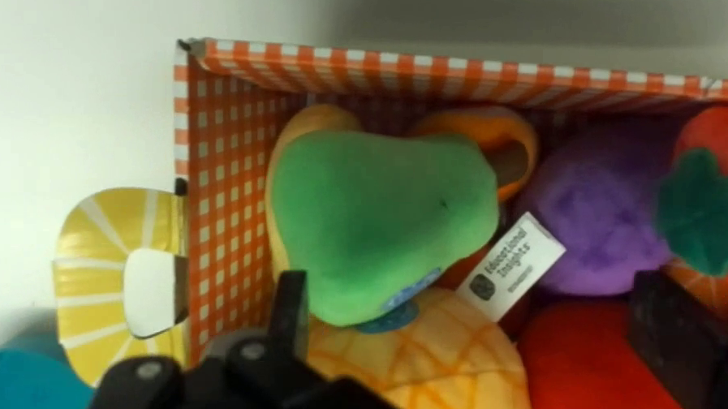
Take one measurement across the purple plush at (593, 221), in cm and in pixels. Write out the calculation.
True size ≈ 6.8 cm
Edge pixels: (587, 295), (601, 123)
Size in the image = √((601 - 587)² + (295 - 123)²) = 173 px
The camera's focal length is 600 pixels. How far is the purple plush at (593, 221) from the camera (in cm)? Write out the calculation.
Depth = focal length × true size / size in the image = 600 × 6.8 / 173 = 23.6 cm
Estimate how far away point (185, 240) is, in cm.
21.7
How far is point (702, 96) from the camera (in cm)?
17.6
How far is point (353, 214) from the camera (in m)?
0.186
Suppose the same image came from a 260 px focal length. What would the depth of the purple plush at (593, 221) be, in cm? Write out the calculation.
Depth = focal length × true size / size in the image = 260 × 6.8 / 173 = 10.2 cm
